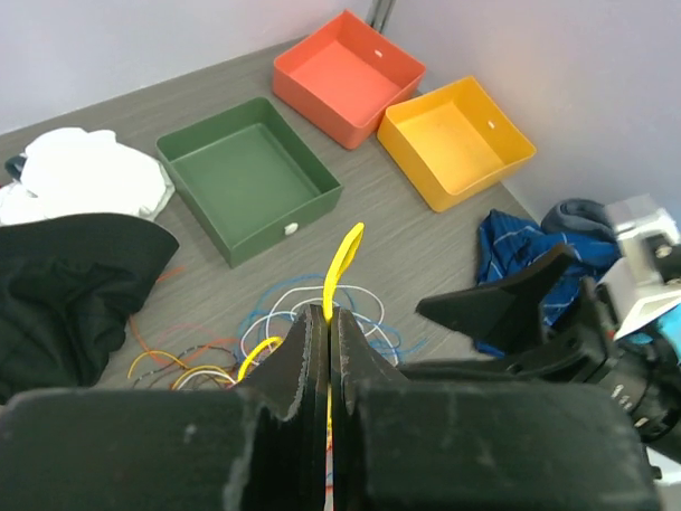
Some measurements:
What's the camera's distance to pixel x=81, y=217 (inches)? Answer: 20.1 in.
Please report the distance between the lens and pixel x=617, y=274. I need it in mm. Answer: 264 mm.
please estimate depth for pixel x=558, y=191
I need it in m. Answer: 0.752 m.
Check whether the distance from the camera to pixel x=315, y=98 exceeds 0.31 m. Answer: Yes.
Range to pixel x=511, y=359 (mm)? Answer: 255 mm.
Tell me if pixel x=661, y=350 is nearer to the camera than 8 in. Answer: No.
